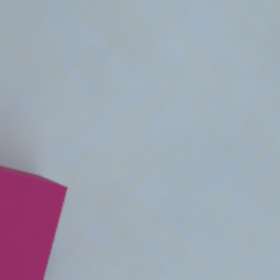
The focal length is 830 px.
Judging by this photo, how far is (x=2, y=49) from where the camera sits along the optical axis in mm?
263

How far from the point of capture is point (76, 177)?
27.1cm

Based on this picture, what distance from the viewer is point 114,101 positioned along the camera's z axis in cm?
27.4

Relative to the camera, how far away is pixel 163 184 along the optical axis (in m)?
0.28

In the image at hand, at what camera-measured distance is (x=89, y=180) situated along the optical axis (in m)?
0.27

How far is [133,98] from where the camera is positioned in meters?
0.28

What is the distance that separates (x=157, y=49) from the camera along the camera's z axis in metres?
0.28
